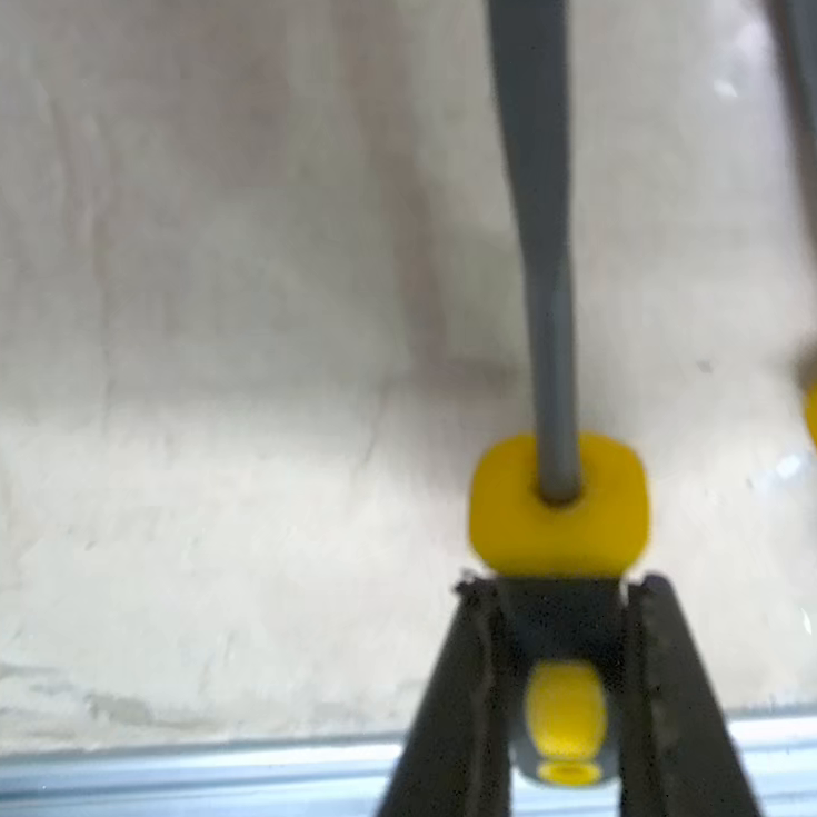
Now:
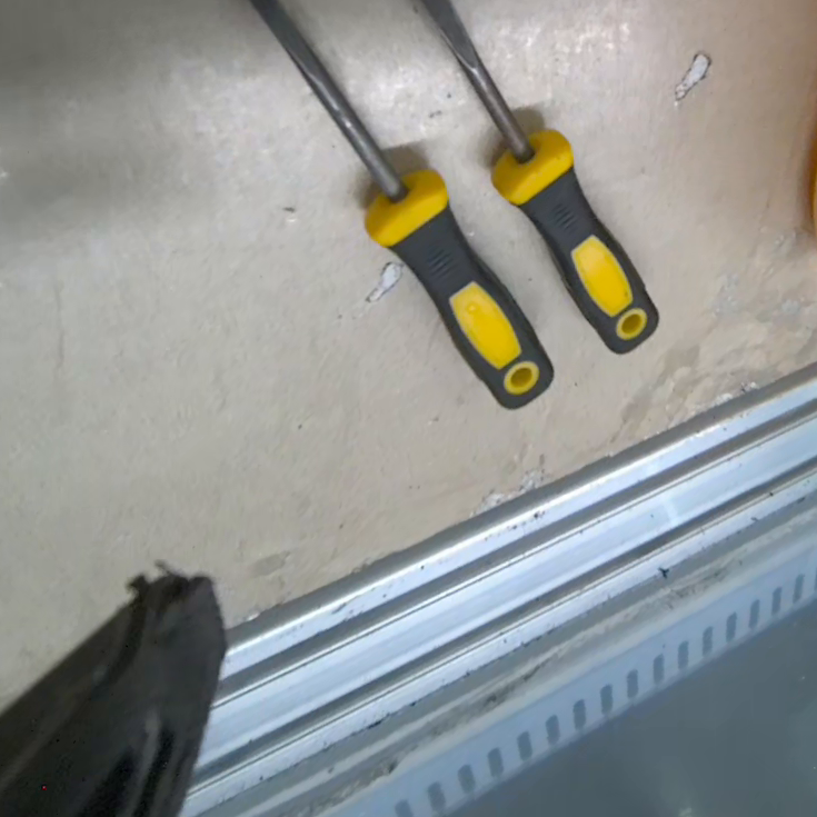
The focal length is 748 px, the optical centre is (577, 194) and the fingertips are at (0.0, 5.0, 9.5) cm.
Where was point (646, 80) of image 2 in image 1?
out of view
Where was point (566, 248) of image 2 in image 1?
out of view
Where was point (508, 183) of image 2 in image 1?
out of view
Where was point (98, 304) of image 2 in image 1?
[426, 416]
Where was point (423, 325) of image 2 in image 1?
[803, 528]
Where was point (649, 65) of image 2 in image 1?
out of view
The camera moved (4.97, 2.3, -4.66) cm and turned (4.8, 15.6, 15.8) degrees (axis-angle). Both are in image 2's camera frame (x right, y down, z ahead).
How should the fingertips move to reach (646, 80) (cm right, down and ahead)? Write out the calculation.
Match in image 1: out of view, so can't triangulate
Depth by eye ≈ 15.9 cm
Right of the camera = (x − centre x) × depth / focal length = (646 − 577) × 15.9 / 748 = 1.5 cm
Down from the camera = (y − centre y) × depth / focal length = (80 − 194) × 15.9 / 748 = -2.4 cm
From the fingertips = (right, down, depth) − fingertips = (1.5, -2.4, 15.9) − (0.0, 5.0, 9.5) = (1.5, -7.4, 6.4) cm
Would the fingertips close on that exact spot? no
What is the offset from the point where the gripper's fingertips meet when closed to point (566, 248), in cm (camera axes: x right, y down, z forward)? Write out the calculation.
Match in image 1: out of view, so can't triangulate
Depth by eye ≈ 15.5 cm
Right of the camera = (x − centre x) × depth / focal length = (566 − 577) × 15.5 / 748 = -0.2 cm
Down from the camera = (y − centre y) × depth / focal length = (248 − 194) × 15.5 / 748 = 1.1 cm
From the fingertips = (right, down, depth) − fingertips = (-0.2, 1.1, 15.5) − (0.0, 5.0, 9.5) = (-0.2, -3.9, 6.0) cm
Would the fingertips close on that exact spot? no
